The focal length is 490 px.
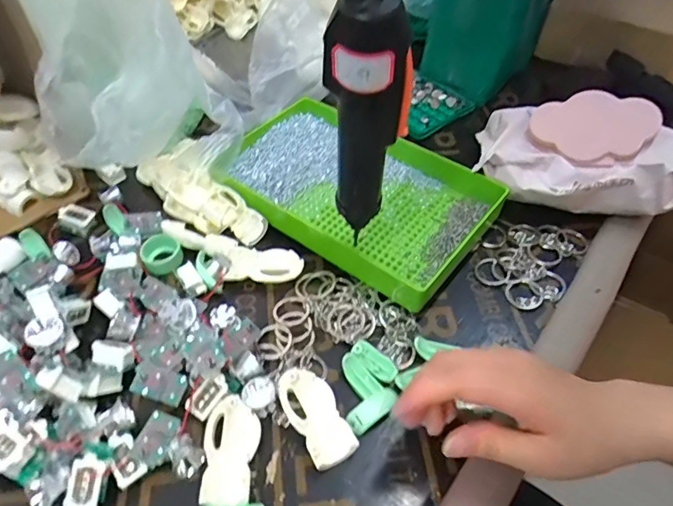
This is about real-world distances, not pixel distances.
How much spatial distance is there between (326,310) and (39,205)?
297 mm

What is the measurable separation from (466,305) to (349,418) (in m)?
0.14

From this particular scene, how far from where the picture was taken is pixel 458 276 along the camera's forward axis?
1.385ft

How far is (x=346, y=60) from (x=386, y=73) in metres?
0.02

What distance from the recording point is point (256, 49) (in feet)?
1.74

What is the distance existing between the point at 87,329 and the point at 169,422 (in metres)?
0.12

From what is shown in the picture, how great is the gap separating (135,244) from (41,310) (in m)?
0.10

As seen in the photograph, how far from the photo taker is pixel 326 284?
412mm

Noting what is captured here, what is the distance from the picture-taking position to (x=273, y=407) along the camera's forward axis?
0.34m

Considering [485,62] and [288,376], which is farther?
[485,62]

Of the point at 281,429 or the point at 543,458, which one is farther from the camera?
the point at 281,429

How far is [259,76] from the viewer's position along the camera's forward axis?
524 mm

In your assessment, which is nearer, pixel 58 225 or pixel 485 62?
pixel 58 225

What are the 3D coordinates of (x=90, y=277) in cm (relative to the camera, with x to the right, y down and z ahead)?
(-21.1, 2.1, 42.1)

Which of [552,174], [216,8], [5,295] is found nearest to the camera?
[5,295]

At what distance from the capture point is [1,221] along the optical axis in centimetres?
46.2

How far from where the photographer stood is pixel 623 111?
44.3cm

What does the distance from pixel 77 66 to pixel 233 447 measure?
38.4 centimetres

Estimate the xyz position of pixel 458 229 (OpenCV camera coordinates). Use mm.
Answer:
(107, -20, 431)

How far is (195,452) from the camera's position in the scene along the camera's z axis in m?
0.32

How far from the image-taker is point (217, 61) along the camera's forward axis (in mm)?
677

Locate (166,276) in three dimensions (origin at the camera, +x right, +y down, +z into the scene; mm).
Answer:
(-148, 21, 427)

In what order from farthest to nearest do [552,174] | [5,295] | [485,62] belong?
[485,62] → [552,174] → [5,295]
